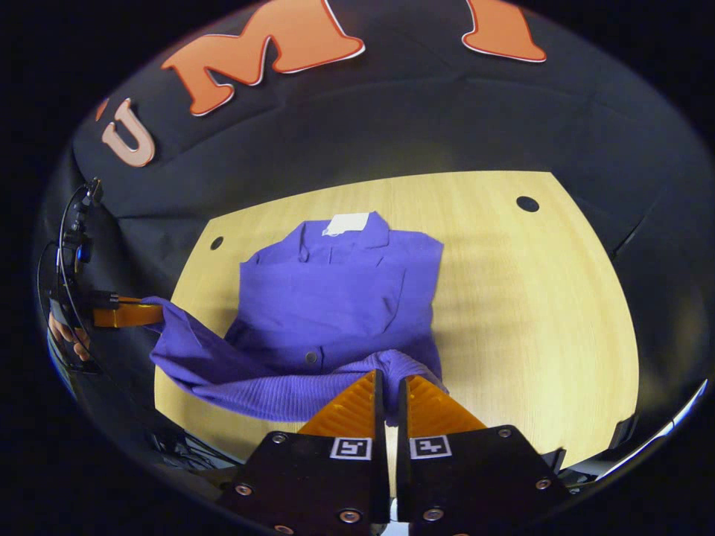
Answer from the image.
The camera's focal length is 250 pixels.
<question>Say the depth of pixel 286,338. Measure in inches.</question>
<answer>That's 14 in.</answer>
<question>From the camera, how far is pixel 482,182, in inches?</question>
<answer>I'd say 19 in.</answer>
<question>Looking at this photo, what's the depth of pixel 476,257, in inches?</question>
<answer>Maybe 15 in.</answer>
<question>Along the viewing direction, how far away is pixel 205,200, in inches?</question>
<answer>About 24 in from the camera.</answer>
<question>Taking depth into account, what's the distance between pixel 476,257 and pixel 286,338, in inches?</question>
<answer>Roughly 14 in in a straight line.</answer>
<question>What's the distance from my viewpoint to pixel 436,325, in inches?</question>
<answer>About 13 in from the camera.</answer>
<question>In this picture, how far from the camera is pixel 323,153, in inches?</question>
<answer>Looks like 19 in.</answer>
